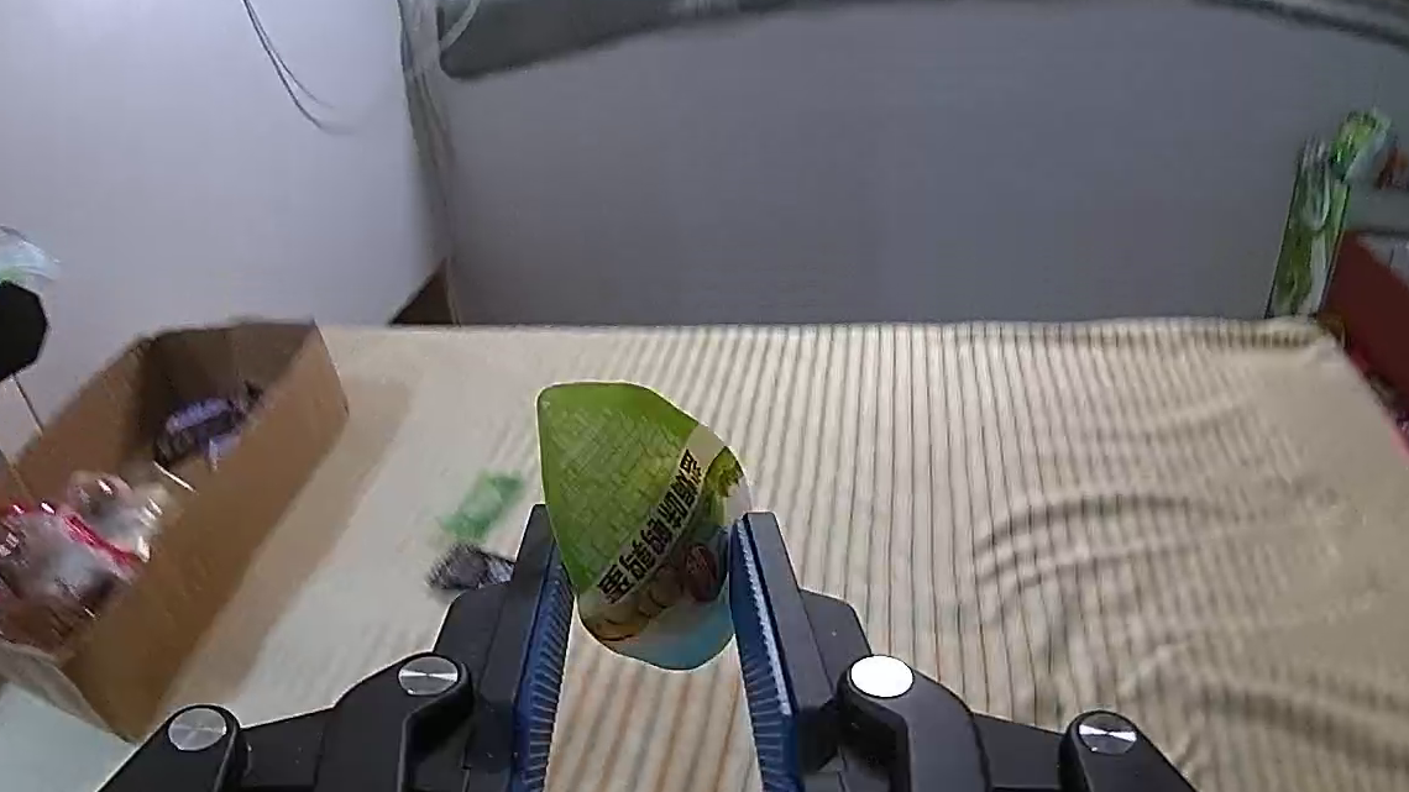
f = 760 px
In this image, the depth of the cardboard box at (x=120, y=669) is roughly 231 millimeters.
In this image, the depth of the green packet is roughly 113 millimeters.
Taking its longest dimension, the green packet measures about 46 millimeters.
